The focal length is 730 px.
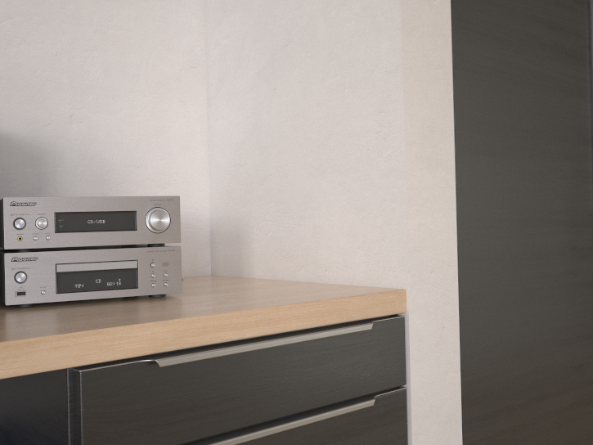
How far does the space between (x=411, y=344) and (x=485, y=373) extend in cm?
25

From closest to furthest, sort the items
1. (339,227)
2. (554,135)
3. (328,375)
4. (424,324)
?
(328,375) < (424,324) < (339,227) < (554,135)

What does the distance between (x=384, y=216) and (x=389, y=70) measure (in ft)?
0.87

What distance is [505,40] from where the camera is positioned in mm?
1524

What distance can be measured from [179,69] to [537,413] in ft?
3.65

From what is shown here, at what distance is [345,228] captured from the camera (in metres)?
1.40

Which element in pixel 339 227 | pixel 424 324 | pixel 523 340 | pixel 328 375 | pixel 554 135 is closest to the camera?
pixel 328 375

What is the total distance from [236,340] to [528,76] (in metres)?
0.93

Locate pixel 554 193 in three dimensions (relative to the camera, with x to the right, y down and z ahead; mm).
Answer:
(585, -66, 1652)

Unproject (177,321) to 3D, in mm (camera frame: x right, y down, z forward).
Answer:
(-160, 132, 974)

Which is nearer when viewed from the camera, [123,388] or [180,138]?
[123,388]

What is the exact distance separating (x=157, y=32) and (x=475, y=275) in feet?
2.90

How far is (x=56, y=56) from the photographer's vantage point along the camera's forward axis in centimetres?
148

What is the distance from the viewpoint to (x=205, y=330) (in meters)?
1.01

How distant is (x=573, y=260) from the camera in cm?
171

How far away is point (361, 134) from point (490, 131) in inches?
11.7

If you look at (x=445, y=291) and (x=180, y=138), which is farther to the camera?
(x=180, y=138)

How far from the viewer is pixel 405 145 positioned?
1293 millimetres

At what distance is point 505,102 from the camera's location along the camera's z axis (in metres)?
1.52

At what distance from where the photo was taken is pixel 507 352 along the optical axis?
151 centimetres

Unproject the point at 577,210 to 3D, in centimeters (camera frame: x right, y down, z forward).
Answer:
(66, -3, 172)

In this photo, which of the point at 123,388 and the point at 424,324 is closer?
the point at 123,388

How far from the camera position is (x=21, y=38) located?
143 cm
